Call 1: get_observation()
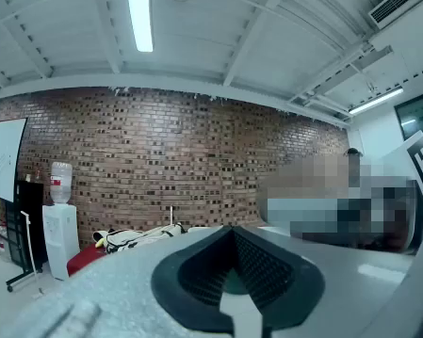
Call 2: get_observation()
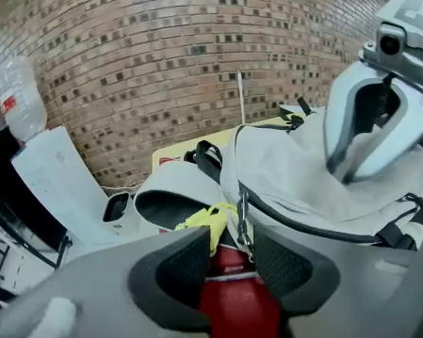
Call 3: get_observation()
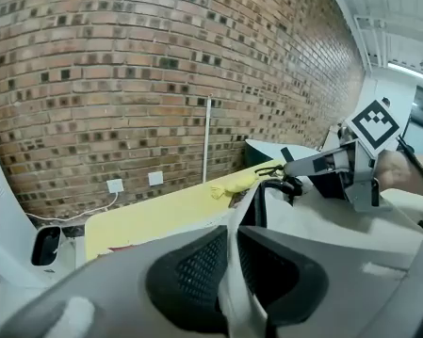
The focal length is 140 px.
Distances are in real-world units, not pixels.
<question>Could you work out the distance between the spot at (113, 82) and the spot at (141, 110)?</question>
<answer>19 centimetres</answer>
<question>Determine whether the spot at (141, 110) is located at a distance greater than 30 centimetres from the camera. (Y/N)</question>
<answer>Y</answer>
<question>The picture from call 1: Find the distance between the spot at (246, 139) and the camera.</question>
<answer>202 centimetres</answer>
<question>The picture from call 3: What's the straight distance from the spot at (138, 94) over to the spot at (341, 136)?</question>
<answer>78 centimetres</answer>
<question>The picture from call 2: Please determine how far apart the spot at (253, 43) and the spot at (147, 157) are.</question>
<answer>108 centimetres</answer>
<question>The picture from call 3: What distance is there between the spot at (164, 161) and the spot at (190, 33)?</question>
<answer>72 centimetres</answer>
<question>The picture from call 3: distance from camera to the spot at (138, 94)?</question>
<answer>61 centimetres</answer>
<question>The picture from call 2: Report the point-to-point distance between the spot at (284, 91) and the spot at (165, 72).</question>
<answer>89 centimetres</answer>
